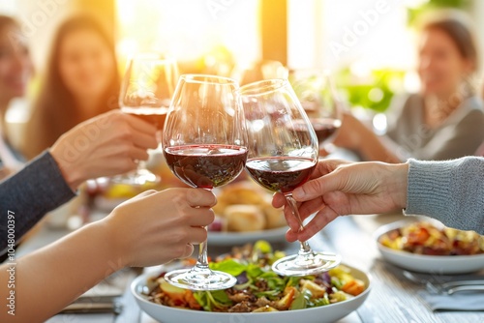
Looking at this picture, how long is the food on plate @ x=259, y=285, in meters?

0.266

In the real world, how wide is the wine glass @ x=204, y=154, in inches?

3.5

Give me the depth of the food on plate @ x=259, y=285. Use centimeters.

125.7

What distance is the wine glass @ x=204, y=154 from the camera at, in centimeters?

111.6

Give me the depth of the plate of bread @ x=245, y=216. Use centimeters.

156.6

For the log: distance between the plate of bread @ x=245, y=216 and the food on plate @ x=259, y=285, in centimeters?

31.8

